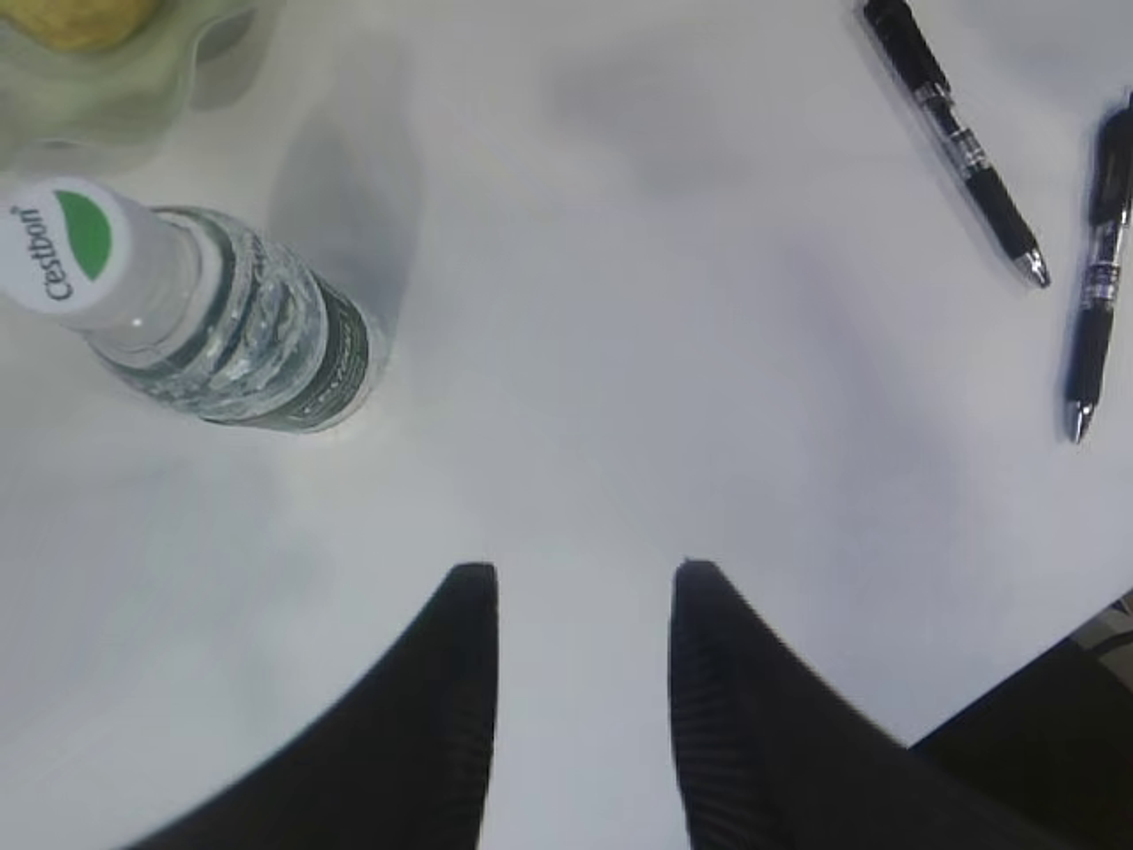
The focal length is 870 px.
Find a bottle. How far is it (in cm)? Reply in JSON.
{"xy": [202, 310], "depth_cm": 23.1}
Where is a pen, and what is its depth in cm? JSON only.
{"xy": [898, 48], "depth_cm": 36.9}
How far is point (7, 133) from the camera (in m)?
0.376
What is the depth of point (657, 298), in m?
0.368
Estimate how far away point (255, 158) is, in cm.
37.8
